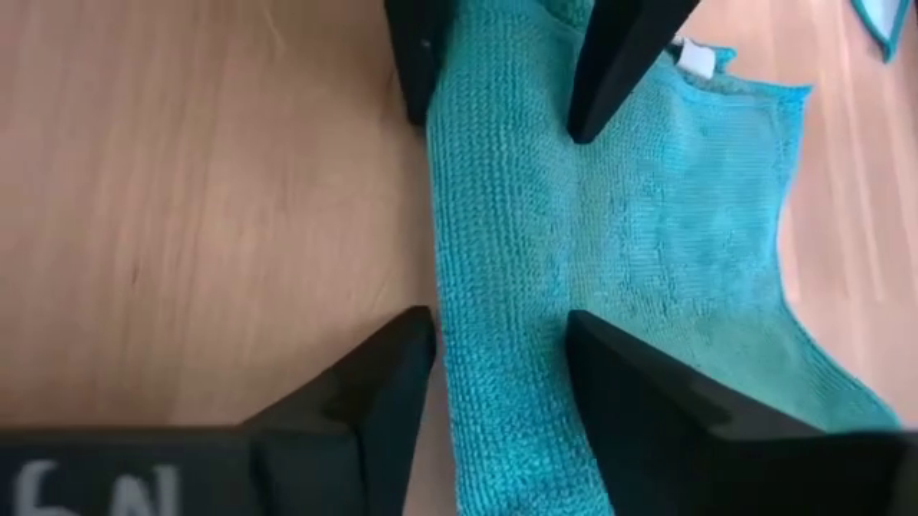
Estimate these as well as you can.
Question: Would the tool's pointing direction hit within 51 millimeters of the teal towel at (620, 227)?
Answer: Yes.

